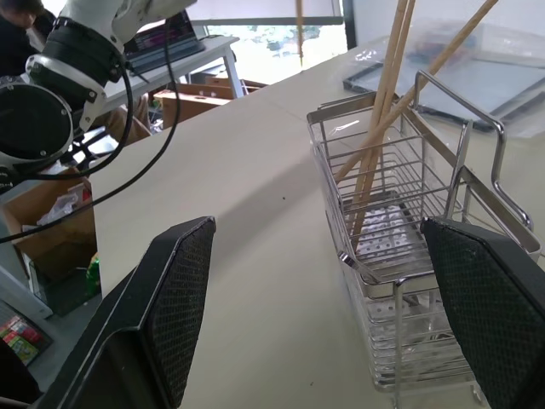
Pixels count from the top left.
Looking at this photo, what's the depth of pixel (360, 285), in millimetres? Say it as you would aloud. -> one hundred sixty-three millimetres
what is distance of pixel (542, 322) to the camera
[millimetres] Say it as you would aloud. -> fifty-six millimetres
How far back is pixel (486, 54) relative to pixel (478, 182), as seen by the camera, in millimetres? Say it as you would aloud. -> four hundred thirty millimetres
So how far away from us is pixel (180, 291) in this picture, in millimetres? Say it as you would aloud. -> seventy millimetres
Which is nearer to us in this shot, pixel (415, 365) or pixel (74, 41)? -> pixel (415, 365)
